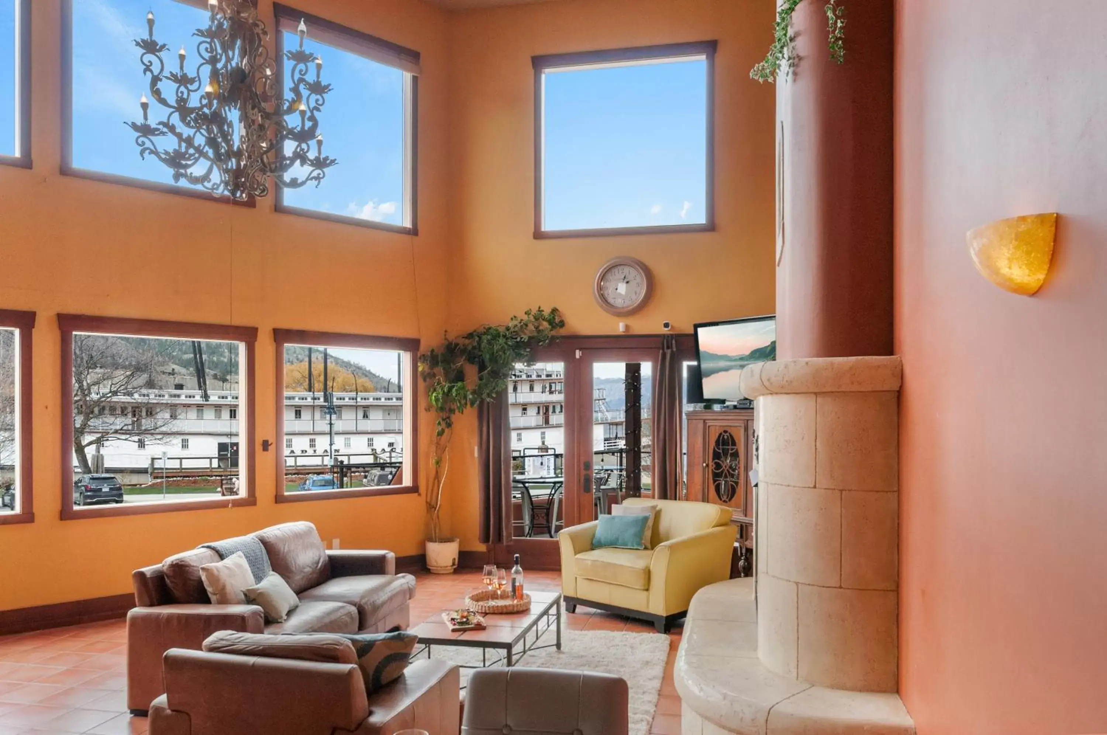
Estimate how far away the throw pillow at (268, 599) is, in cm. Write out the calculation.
Opposite edges: (249, 586), (283, 621)
Physical span ≈ 27.6 cm
Apparent span = √((283 - 249)² + (621 - 586)²) = 49 px
Focal length ≈ 790 px
Distance = focal length · physical span / apparent span = 790 · 27.6 / 49 = 445.0 cm
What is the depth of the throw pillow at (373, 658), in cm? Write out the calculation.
Opposite edges: (339, 635), (417, 635)
Physical span ≈ 29.4 cm
Apparent span = 417 - 339 = 78 px
Distance = focal length · physical span / apparent span = 790 · 29.4 / 78 = 297.8 cm
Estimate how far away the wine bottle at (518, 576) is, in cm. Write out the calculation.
Opposite edges: (517, 553), (517, 600)
Physical span ≈ 30.0 cm
Apparent span = 600 - 553 = 47 px
Distance = focal length · physical span / apparent span = 790 · 30.0 / 47 = 504.3 cm
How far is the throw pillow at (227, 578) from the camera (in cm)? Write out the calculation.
Opposite edges: (227, 557), (244, 604)
Physical span ≈ 27.3 cm
Apparent span = √((244 - 227)² + (604 - 557)²) = 50 px
Distance = focal length · physical span / apparent span = 790 · 27.3 / 50 = 431.3 cm
